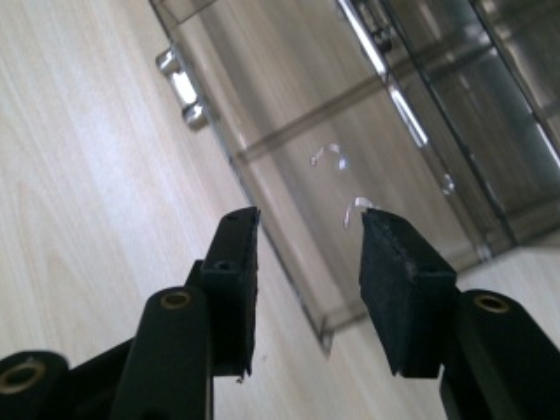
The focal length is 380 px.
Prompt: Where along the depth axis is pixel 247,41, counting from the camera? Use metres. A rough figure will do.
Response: 0.19 metres.

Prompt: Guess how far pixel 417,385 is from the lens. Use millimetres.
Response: 178 millimetres.

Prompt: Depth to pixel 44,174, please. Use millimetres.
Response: 198 millimetres.

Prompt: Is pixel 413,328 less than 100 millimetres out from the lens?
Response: Yep.

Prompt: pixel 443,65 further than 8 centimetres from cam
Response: Yep.

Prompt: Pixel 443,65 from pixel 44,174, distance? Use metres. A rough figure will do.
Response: 0.21 metres.

